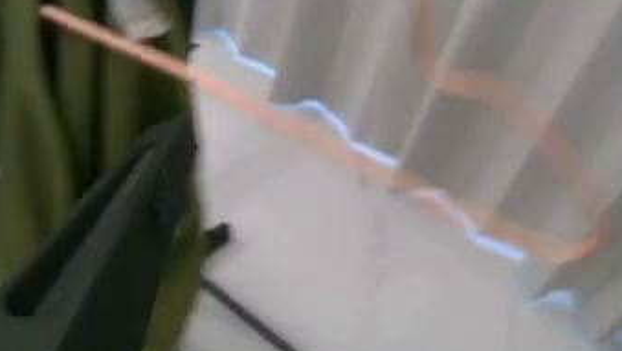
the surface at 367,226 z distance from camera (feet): 4.7
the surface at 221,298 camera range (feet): 4.0
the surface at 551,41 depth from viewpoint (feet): 3.6
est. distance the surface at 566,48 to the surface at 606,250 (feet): 1.5
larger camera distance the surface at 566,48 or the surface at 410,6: surface at 410,6
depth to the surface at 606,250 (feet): 4.0
